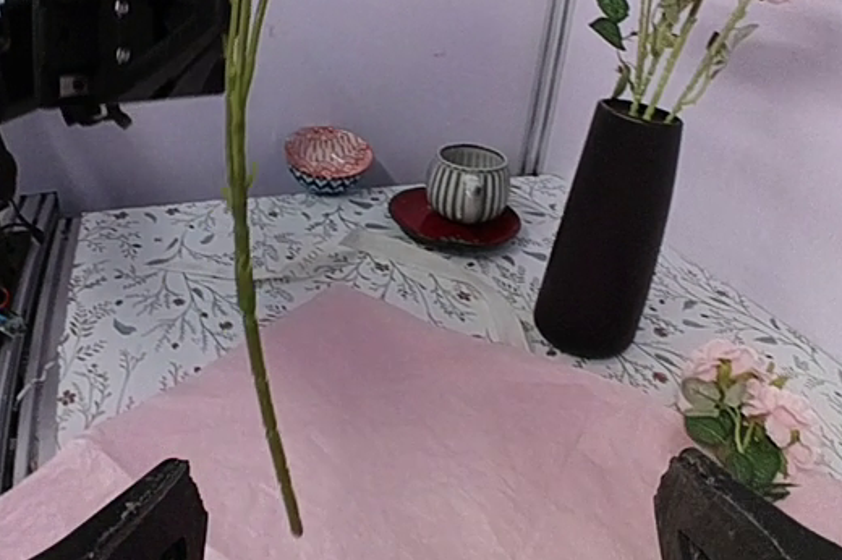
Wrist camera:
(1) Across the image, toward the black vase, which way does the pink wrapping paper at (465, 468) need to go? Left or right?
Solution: right
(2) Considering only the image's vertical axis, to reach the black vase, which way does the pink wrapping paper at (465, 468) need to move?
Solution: up
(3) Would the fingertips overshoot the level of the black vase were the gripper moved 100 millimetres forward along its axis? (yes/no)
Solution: no
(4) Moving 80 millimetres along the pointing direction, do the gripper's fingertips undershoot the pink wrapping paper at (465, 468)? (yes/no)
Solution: yes
